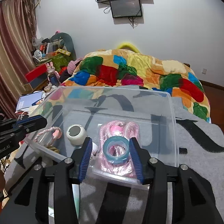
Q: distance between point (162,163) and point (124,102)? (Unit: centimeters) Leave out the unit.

16.3

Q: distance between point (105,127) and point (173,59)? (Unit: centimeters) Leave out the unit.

166.4

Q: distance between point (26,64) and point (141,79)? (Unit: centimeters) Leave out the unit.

178.5

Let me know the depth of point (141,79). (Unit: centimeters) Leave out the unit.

63.6

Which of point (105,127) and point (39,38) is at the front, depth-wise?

point (105,127)

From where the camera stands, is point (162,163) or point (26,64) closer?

point (162,163)

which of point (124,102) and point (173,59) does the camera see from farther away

point (173,59)

